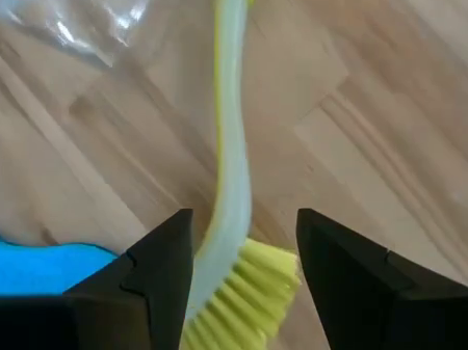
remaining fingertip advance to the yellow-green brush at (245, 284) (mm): 17
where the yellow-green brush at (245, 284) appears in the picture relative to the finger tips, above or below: below
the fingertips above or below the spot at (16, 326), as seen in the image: above
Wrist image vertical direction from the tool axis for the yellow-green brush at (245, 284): down
